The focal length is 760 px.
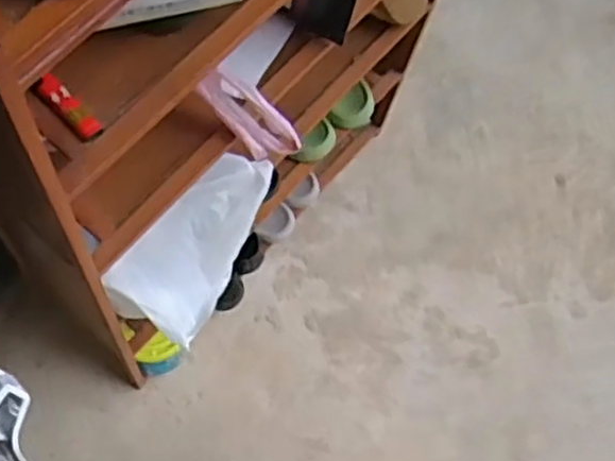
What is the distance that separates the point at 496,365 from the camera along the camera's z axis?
1.424 meters

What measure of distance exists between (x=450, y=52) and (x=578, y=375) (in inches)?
26.74

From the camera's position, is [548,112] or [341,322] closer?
[341,322]

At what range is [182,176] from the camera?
32.71 inches

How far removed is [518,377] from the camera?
1.406 m

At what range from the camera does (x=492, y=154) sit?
156.8 centimetres

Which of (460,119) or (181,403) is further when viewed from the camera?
(460,119)

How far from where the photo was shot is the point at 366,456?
1.297 meters

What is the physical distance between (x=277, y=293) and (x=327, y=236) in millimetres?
156

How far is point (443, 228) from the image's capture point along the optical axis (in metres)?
1.504

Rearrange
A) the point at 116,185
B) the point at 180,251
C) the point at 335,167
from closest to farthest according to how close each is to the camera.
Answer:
the point at 116,185
the point at 180,251
the point at 335,167

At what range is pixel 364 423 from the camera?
1.341m

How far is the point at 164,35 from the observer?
0.670m

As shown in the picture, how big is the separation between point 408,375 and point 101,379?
533 mm

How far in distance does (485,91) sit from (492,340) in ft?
1.687

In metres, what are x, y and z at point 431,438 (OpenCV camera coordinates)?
(0.204, 0.350, 1.325)

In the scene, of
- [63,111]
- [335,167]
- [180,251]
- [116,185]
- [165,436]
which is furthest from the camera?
[335,167]

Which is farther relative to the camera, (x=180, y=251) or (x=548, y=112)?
(x=548, y=112)

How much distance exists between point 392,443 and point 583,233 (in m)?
0.554

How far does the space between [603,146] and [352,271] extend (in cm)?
55.8

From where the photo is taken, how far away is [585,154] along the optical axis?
62.71 inches

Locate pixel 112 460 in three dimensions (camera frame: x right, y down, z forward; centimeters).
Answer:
(-32.6, 38.5, 123.6)

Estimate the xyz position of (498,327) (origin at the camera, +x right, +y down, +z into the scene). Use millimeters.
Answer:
(336, 175, 1435)
